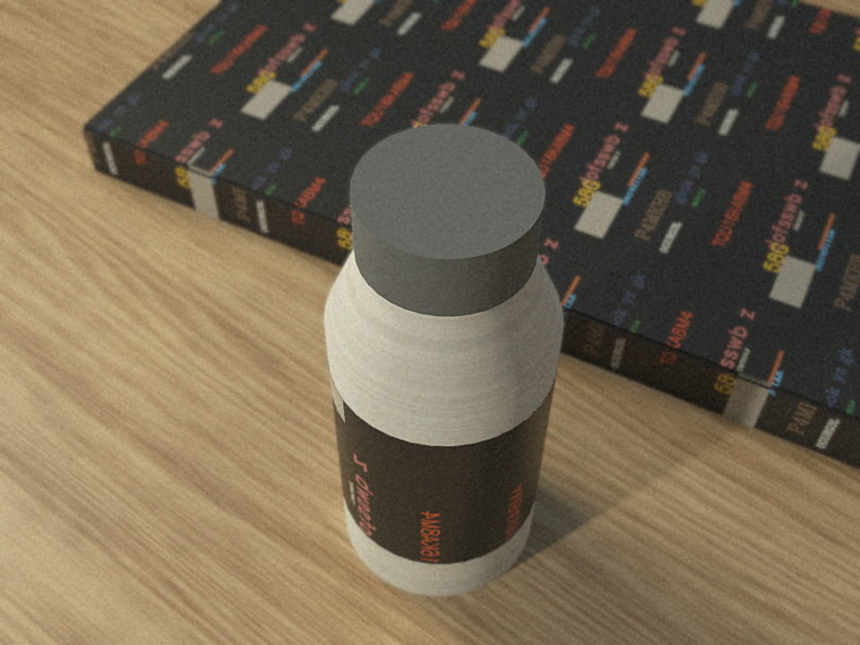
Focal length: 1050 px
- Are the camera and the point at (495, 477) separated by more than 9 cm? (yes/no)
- Yes.
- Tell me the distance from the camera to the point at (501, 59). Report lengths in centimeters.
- 31.6 cm.
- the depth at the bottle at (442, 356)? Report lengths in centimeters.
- 16.7 cm.
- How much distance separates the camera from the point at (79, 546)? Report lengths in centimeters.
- 23.1 cm.
